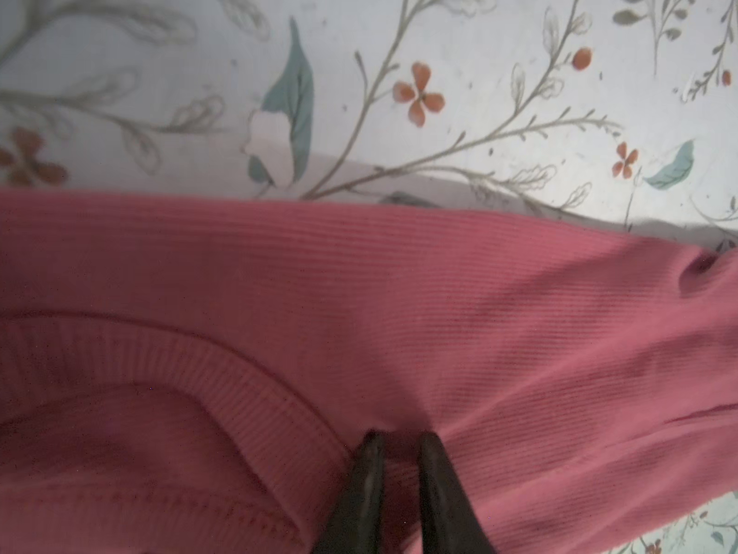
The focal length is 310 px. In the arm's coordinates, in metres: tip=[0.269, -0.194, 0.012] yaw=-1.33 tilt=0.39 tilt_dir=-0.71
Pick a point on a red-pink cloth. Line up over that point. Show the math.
Red-pink cloth: at (622, 376)
Spot straight below the gripper: (402, 452)
Error right in the picture ≈ 0.093 m
Error up in the picture ≈ 0.006 m
Picture right, in the arm's axes = (cos(yaw), sin(yaw)) = (cos(-1.33), sin(-1.33)) = (0.238, -0.971)
Picture up, in the arm's axes = (-sin(yaw), cos(yaw)) = (0.971, 0.238)
Move = error right × picture right + error up × picture up = 0.093 × (0.238, -0.971) + 0.006 × (0.971, 0.238) = (0.028, -0.089) m
Goal = tip + move = (0.269, -0.194) + (0.028, -0.089) = (0.297, -0.283) m
Distance to move = √(0.028² + (-0.089)²) = 0.093 m
Lined up already (within 0.02 m)? 0.093 ≥ 0.02, so no
